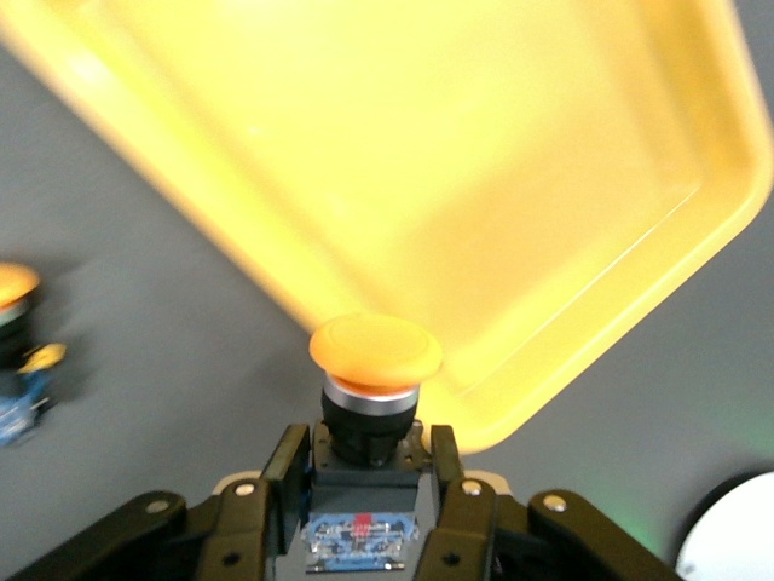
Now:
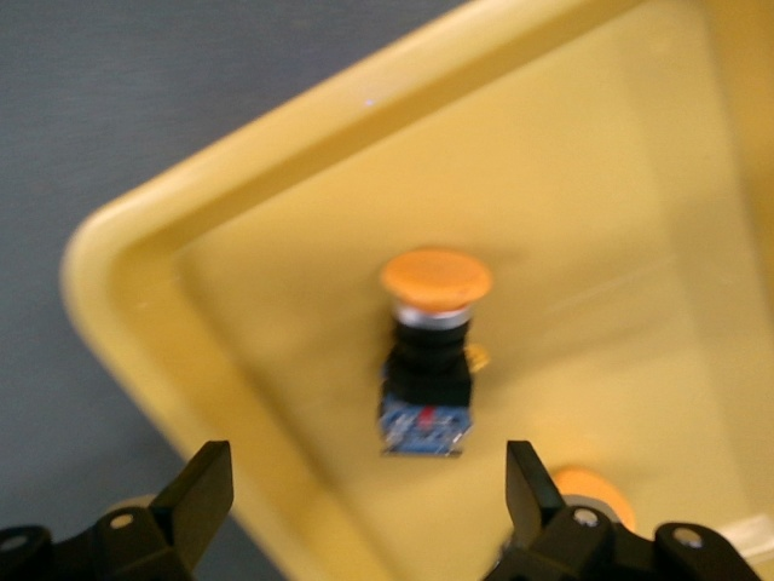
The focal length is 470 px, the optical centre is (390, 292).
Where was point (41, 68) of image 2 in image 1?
out of view
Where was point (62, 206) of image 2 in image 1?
out of view
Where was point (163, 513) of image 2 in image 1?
on the gripper
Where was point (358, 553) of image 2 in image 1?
[341, 291]
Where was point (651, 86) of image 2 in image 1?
out of view
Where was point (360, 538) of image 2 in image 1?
[339, 279]
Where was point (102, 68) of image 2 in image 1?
out of view
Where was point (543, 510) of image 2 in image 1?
on the gripper
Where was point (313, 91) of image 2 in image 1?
out of view
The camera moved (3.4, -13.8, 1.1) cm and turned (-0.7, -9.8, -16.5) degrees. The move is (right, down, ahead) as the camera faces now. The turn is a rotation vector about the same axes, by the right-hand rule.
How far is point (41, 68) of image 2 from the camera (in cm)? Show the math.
Match in image 1: out of view, so can't triangulate
Depth ≈ 16.4 cm
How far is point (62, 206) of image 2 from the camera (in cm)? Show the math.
Match in image 1: out of view, so can't triangulate
Depth ≈ 18.2 cm
